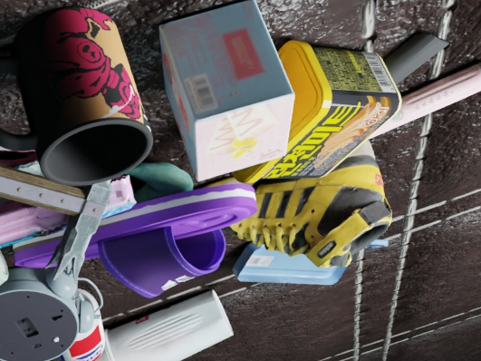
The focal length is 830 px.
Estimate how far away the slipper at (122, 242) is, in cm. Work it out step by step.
Opposite edges: (17, 265), (252, 188)
Physical size across the view ~ 24.4 cm
Size in pixels = sqrt((252 - 17)**2 + (265 - 188)**2) = 247 px
Depth = focal length * physical size / size in pixels = 830 * 24.4 / 247 = 82.0 cm
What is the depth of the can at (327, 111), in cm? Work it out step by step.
Opposite edges: (234, 175), (382, 59)
Physical size across the view ~ 16.8 cm
Size in pixels = sqrt((382 - 234)**2 + (175 - 59)**2) = 188 px
Depth = focal length * physical size / size in pixels = 830 * 16.8 / 188 = 74.2 cm
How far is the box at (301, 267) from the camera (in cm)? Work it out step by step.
Opposite edges: (242, 251), (387, 246)
Physical size across the view ~ 19.5 cm
Size in pixels = sqrt((387 - 242)**2 + (251 - 246)**2) = 145 px
Depth = focal length * physical size / size in pixels = 830 * 19.5 / 145 = 111.6 cm
